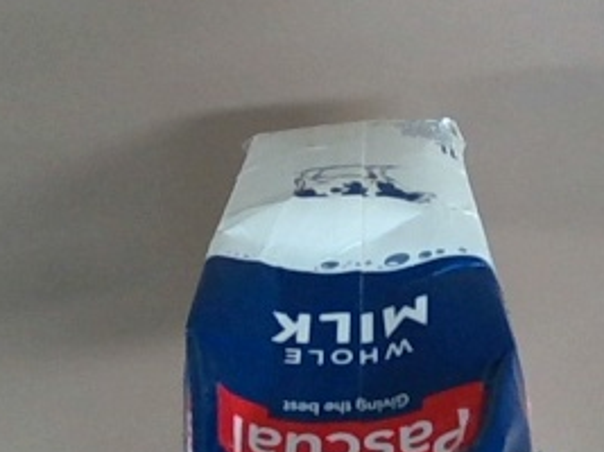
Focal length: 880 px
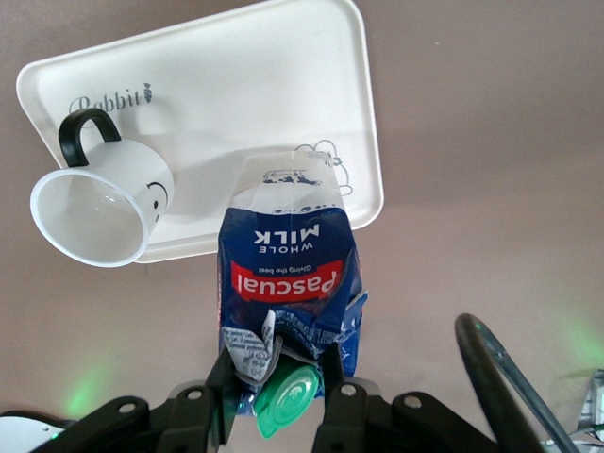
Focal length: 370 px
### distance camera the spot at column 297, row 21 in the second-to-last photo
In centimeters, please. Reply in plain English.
Estimated at 39.3 cm.

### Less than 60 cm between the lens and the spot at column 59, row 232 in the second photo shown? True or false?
true

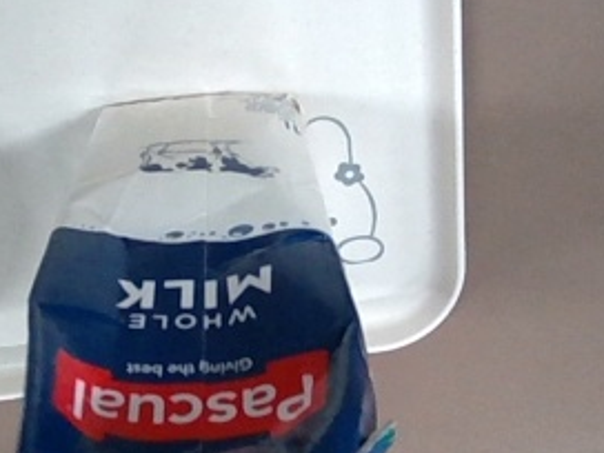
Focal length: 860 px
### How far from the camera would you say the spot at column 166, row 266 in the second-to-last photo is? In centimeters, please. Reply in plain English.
Close to 44.2 cm.

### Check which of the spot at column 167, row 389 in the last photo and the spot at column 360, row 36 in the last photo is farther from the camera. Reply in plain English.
The spot at column 360, row 36 in the last photo is farther.

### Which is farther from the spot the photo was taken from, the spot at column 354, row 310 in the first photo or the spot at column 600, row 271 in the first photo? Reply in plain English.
I'd go with the spot at column 600, row 271 in the first photo.

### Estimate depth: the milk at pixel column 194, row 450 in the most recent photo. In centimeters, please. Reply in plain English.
Roughly 13.1 cm.

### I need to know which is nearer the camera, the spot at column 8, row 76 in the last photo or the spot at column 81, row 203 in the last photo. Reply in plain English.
The spot at column 81, row 203 in the last photo, I think.

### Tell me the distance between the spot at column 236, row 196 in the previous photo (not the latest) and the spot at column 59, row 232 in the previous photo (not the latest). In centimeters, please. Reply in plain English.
Just about 21.4 cm.

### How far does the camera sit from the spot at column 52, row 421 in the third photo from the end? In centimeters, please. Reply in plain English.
It's roughly 48.4 cm from the lens.

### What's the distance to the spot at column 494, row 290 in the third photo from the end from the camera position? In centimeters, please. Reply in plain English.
Its depth is about 16.2 cm.

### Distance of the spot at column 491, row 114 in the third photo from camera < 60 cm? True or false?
true

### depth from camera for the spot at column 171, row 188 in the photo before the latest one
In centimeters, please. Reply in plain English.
Around 36.3 cm.

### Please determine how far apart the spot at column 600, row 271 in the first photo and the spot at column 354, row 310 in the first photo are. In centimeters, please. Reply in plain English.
Straight line: 31.8 cm.

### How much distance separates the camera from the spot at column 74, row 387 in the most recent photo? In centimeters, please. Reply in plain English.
Estimated at 13.8 cm.

